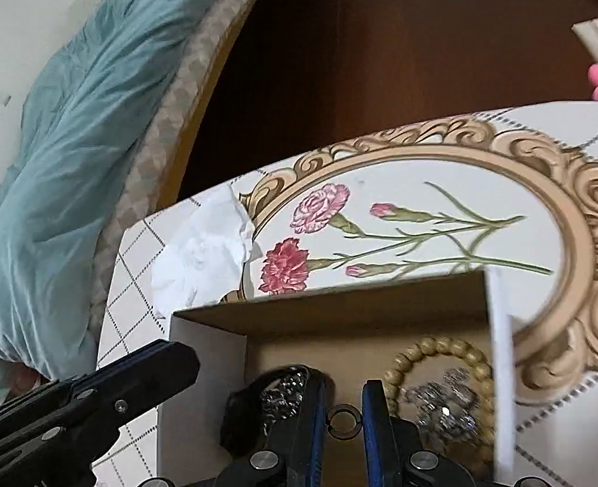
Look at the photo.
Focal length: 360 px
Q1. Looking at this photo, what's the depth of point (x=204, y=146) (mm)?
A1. Approximately 1312 mm.

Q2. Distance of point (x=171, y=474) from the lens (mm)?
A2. It's about 167 mm away.

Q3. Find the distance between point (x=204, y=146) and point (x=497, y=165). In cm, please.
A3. Straight line: 125.8 cm.

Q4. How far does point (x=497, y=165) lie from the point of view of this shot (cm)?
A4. Somewhere near 19.8 cm.

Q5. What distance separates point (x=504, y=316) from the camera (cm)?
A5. The depth is 10.3 cm.

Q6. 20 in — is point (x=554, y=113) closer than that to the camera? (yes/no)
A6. yes

